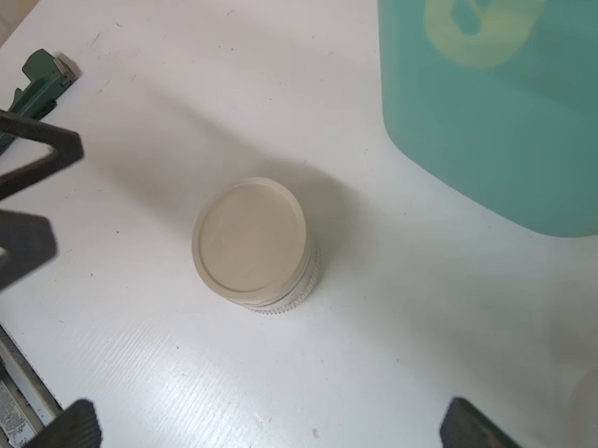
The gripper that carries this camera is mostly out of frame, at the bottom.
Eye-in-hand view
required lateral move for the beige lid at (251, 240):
left
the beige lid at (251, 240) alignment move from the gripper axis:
left by 10 mm, down by 26 mm
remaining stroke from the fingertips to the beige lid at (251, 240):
135 mm
